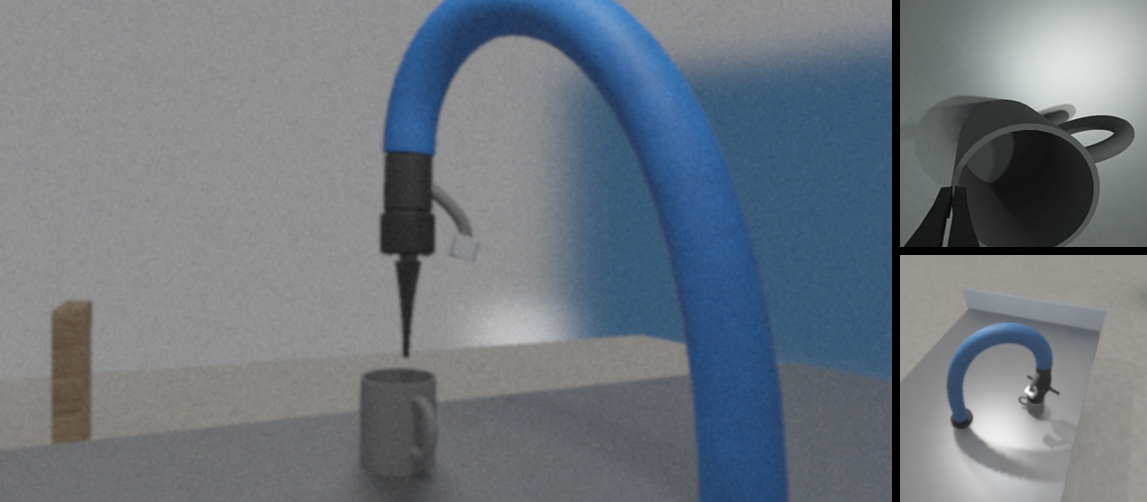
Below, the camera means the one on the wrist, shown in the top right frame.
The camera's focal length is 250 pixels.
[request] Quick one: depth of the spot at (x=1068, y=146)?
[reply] around 151 millimeters
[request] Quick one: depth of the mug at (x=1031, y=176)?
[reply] around 208 millimeters
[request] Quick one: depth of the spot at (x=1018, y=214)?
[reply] around 167 millimeters
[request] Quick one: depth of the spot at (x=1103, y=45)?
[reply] around 202 millimeters
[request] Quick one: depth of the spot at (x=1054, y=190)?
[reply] around 171 millimeters
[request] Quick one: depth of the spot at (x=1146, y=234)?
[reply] around 251 millimeters
